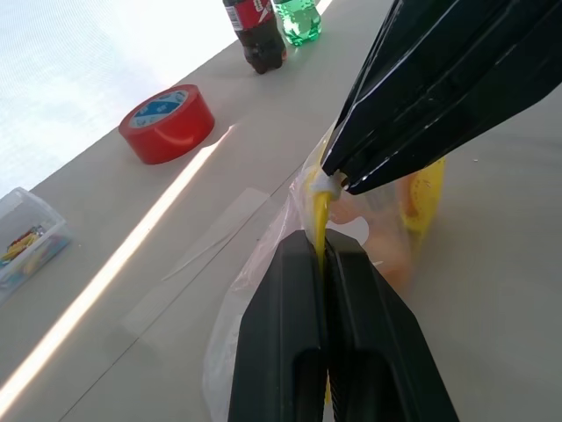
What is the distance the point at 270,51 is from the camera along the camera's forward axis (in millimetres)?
503

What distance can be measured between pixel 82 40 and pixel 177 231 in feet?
2.013

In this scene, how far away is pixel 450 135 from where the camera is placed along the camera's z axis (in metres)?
0.069

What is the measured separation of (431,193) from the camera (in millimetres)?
202

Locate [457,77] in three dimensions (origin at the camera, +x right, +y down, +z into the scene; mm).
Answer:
(33, -25, 63)

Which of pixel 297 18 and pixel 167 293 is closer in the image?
pixel 167 293

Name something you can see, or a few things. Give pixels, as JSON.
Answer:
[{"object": "bag", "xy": [241, 296]}]

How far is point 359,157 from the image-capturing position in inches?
3.23

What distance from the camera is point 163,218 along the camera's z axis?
0.353m

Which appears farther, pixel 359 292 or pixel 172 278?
pixel 172 278

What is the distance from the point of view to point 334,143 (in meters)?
0.081

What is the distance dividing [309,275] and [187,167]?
368 mm

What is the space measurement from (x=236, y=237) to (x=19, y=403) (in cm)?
19.6

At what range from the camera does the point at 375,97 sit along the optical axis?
0.070 metres

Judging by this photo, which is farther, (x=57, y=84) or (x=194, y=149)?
(x=57, y=84)

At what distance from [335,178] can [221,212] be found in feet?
0.809

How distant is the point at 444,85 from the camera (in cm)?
6.5

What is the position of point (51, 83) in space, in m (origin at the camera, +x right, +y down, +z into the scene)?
(-0.460, -0.262, 0.692)
